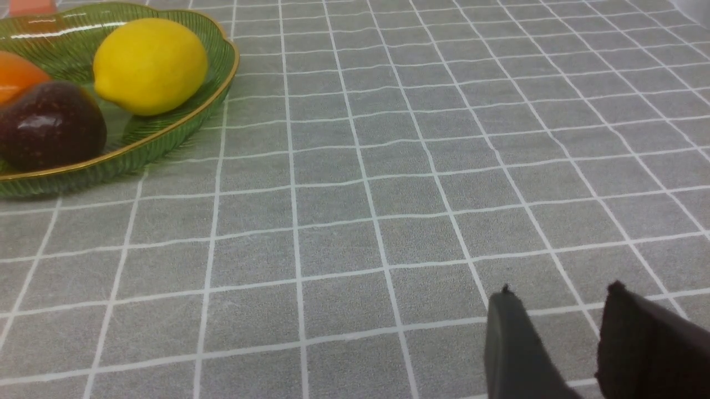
Operator: does the camera sit more than 20 centimetres from the spot at pixel x=489, y=165
(yes/no)
Robot: yes
Operator: farther from camera: the plate near x=183, y=129 or the spot at pixel x=649, y=18? Reply in plain English.
Robot: Comparing the plate near x=183, y=129 with the spot at pixel x=649, y=18, the object at greater depth is the spot at pixel x=649, y=18.
Operator: Is the distance from the camera to the spot at pixel x=264, y=186 smaller than the distance from the camera to the spot at pixel x=483, y=267? (yes/no)
Robot: no
Operator: For this photo, is the spot at pixel x=190, y=148 or the spot at pixel x=39, y=170 closer to the camera? Reply in plain English.
Robot: Looking at the spot at pixel x=190, y=148 and the spot at pixel x=39, y=170, what sits nearer the lens is the spot at pixel x=39, y=170.
Operator: What's the depth of the spot at pixel x=100, y=361 in this frame? In cm, please. Reply in plain English.
Robot: Along the camera's viewing axis, the spot at pixel x=100, y=361 is 23.9 centimetres out.
